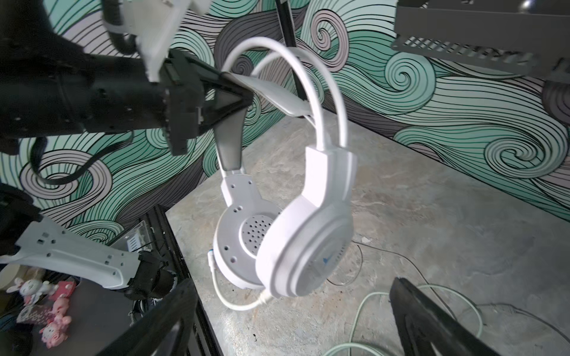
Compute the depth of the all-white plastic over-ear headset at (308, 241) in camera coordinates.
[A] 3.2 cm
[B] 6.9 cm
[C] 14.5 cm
C
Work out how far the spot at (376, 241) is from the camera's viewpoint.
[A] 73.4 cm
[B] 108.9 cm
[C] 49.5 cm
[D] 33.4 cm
C
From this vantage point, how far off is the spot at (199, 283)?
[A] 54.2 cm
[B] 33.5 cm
A
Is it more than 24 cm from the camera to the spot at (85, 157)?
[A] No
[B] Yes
B
